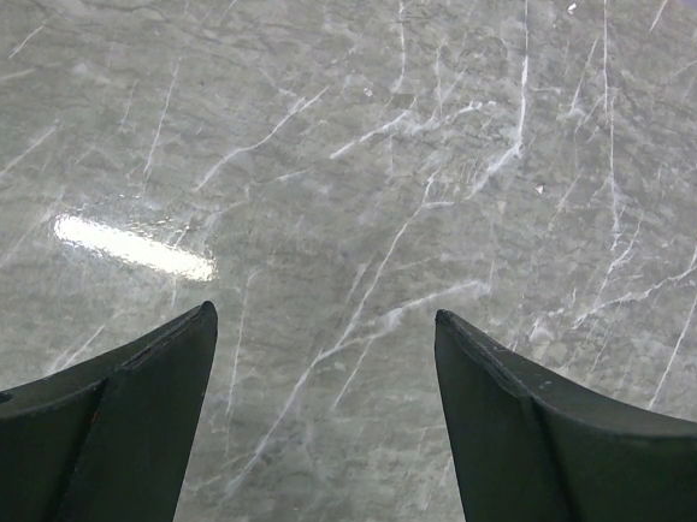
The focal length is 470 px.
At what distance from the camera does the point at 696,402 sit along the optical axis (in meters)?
0.455

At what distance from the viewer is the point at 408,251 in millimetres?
371

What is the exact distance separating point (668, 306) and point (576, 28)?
0.949 feet

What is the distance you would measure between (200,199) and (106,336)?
0.351 ft

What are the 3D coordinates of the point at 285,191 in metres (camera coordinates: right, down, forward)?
(-0.046, -0.050, 0.343)

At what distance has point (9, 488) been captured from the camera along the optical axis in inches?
2.35

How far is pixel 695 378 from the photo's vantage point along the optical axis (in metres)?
0.458

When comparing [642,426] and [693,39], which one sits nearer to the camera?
[642,426]

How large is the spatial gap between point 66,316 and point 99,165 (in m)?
0.099

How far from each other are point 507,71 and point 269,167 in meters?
0.245

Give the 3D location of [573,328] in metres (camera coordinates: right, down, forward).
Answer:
(0.199, 0.060, 0.416)

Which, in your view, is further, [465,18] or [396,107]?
[465,18]

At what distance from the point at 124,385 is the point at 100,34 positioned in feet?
1.028

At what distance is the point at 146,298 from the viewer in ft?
0.989

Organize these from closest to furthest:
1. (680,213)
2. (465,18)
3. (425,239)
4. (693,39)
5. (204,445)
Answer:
(204,445), (425,239), (465,18), (680,213), (693,39)

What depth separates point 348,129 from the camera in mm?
367

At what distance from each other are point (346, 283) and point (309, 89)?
0.496 feet

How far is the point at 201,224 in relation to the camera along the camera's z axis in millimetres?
320

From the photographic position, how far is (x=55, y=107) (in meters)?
0.298

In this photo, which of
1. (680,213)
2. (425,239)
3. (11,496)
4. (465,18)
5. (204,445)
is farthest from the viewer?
(680,213)

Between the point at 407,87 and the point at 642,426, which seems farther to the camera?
the point at 407,87

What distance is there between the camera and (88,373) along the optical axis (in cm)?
9.0

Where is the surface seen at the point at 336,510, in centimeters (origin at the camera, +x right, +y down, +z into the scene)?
(-0.8, 17.4, 32.5)
